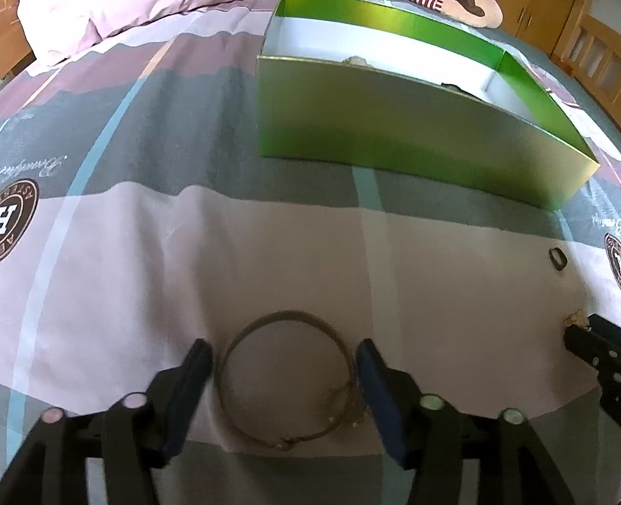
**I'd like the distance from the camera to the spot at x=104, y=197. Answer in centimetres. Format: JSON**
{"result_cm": 15}

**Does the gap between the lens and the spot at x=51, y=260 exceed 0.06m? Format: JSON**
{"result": true}

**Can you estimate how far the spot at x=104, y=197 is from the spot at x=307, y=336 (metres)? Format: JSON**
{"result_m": 0.15}

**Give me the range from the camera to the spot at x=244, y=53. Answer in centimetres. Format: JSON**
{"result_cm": 26}

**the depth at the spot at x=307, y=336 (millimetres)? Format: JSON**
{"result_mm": 133}

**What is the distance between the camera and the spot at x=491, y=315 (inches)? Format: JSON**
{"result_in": 6}

